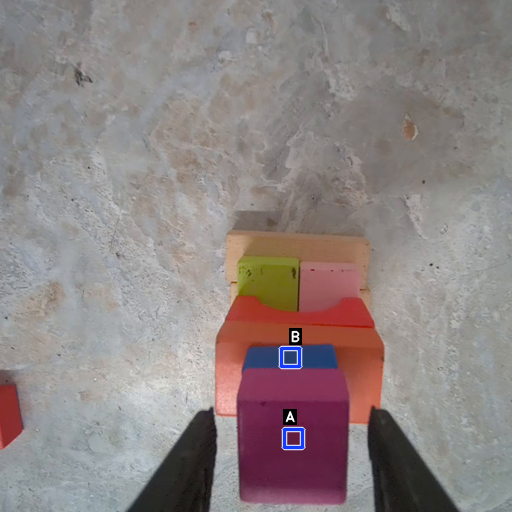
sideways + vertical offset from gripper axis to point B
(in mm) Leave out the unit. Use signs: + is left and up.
(-1, 7)
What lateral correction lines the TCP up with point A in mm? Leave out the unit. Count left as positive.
-2
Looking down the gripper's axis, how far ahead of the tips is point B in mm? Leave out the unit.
19
